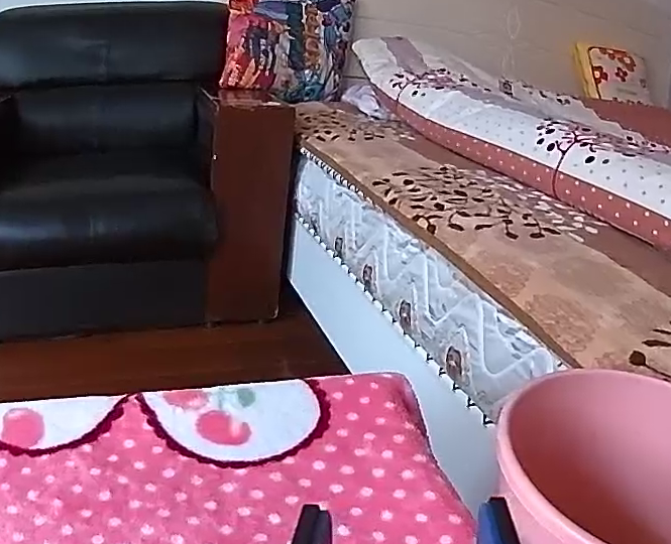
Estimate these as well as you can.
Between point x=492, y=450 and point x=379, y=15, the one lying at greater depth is point x=379, y=15.
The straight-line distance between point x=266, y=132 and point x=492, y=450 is 0.89 meters.
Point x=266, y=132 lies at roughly 1.37 meters from the camera.
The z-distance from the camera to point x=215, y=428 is 0.38 meters.
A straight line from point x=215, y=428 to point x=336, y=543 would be 0.11 meters long.
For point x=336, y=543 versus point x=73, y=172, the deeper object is point x=73, y=172.
